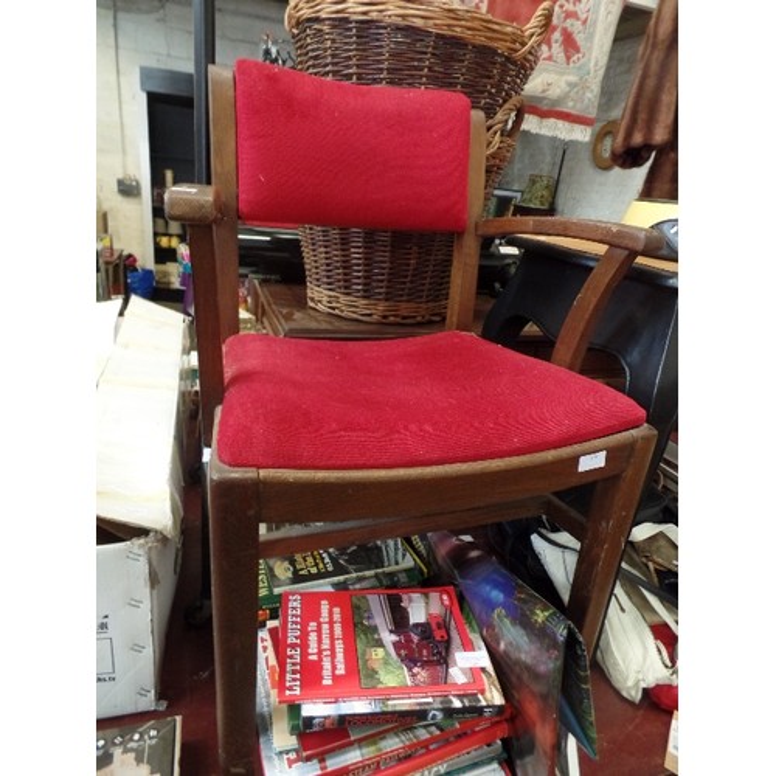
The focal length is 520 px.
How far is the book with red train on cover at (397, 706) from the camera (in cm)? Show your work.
Endpoints: (290, 732), (478, 629)
Actual span ≈ 26.4 cm
Span in the image = √((478 - 290)² + (732 - 629)²) = 214 px
Depth = focal length · actual span / span in the image = 520 · 26.4 / 214 = 64.1 cm
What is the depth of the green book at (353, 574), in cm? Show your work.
Endpoints: (257, 602), (426, 559)
Actual span ≈ 30.8 cm
Span in the image = √((426 - 257)² + (602 - 559)²) = 174 px
Depth = focal length · actual span / span in the image = 520 · 30.8 / 174 = 92.0 cm
